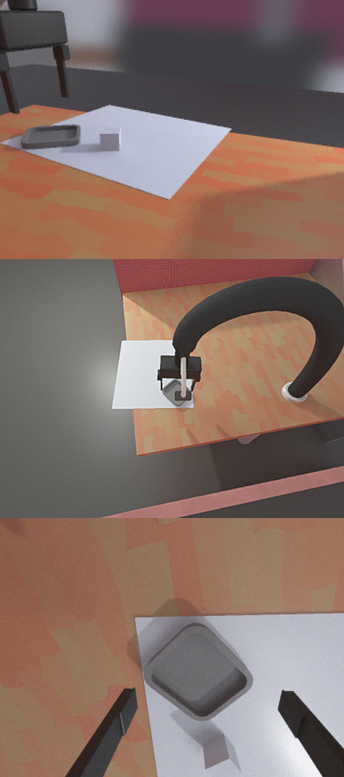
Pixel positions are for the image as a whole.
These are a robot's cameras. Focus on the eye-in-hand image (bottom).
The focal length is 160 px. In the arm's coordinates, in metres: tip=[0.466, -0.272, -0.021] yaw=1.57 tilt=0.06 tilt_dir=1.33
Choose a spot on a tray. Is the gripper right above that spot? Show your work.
Tray: pixel (198, 673)
Where the gripper would land: (201, 658)
Error right in the image ≈ -0.002 m
Error up in the image ≈ -0.019 m
Image right, in the arm's axes = (cos(yaw), sin(yaw)) = (cos(1.57), sin(1.57)) = (0.001, 1.000)
Image up, in the arm's axes = (-sin(yaw), cos(yaw)) = (-1.000, 0.001)
Move = error right * image right + error up * image up = -0.002 * (0.001, 1.000) + (-0.019) * (-1.000, 0.001) = (0.019, -0.002) m
Goal = tip + move = (0.466, -0.272) + (0.019, -0.002) = (0.485, -0.274) m
Distance to move = sqrt(0.019^2 + (-0.002)^2) = 0.019 m
Lined up (within 0.02 m)? 0.019 < 0.02, so yes
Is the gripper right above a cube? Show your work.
Cube: pixel (221, 759)
Where the gripper would land: (201, 658)
Error right in the image ≈ 0.026 m
Error up in the image ≈ -0.125 m
Image right, in the arm's axes = (cos(yaw), sin(yaw)) = (cos(1.57), sin(1.57)) = (0.001, 1.000)
Image up, in the arm's axes = (-sin(yaw), cos(yaw)) = (-1.000, 0.001)
Move = error right * image right + error up * image up = 0.026 * (0.001, 1.000) + (-0.125) * (-1.000, 0.001) = (0.125, 0.026) m
Goal = tip + move = (0.466, -0.272) + (0.125, 0.026) = (0.591, -0.246) m
Distance to move = sqrt(0.125^2 + 0.026^2) = 0.128 m
Lined up (within 0.02 m)? 0.128 >= 0.02, so no
